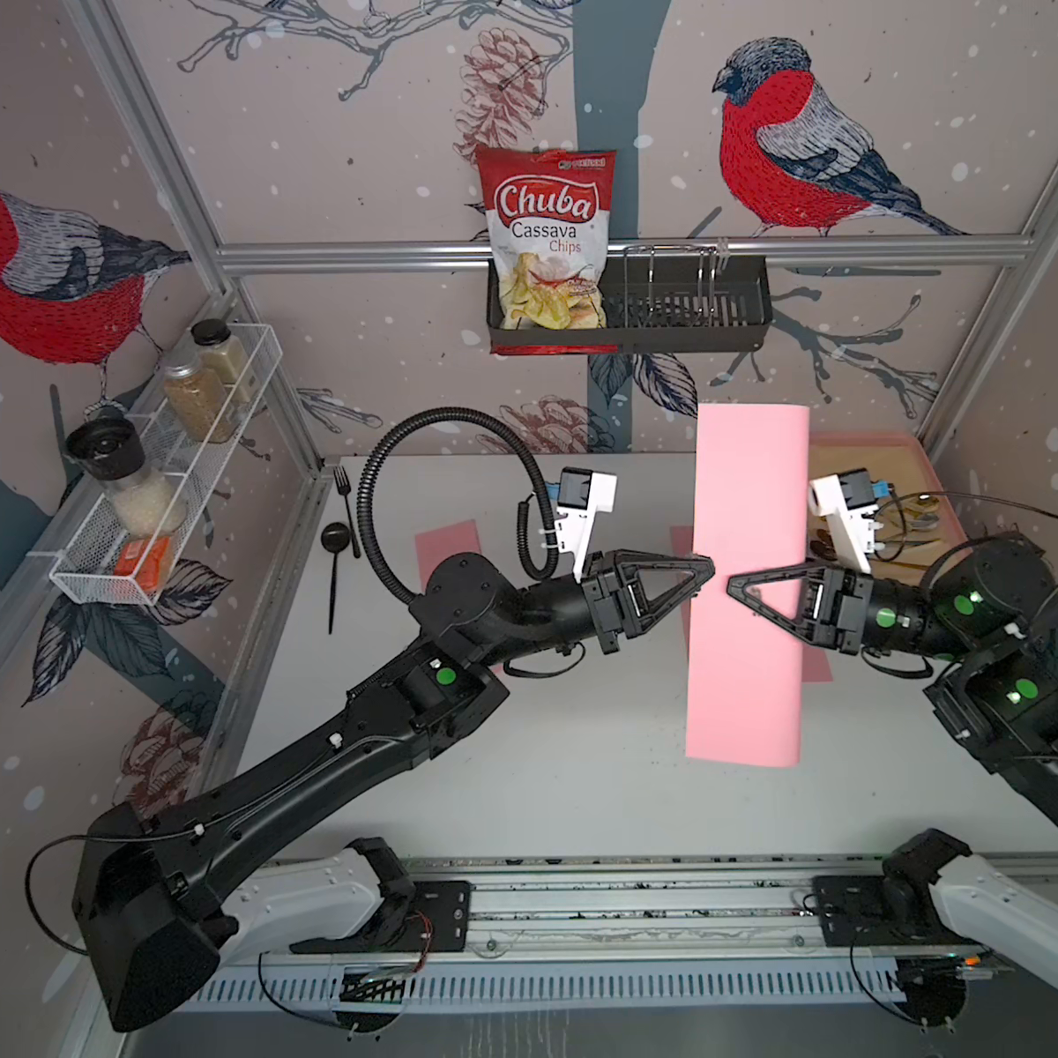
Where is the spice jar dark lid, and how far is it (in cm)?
(223, 353), 81.6 cm
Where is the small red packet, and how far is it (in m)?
(153, 555), 0.680 m
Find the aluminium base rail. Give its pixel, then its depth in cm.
(524, 906), 76.5 cm
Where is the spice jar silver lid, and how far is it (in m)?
(195, 394), 0.762 m
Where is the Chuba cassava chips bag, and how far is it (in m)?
(547, 213), 0.831 m
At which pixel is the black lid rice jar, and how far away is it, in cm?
(112, 451), 64.8 cm
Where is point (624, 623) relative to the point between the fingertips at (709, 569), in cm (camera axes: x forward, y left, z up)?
-1.4, 7.1, -4.2
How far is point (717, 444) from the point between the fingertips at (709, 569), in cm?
10.5
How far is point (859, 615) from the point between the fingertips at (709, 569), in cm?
11.9
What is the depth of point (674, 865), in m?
0.80
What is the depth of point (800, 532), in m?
0.53
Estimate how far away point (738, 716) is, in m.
0.54
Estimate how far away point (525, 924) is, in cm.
75.0
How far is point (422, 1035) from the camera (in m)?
0.68
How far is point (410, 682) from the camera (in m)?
0.52
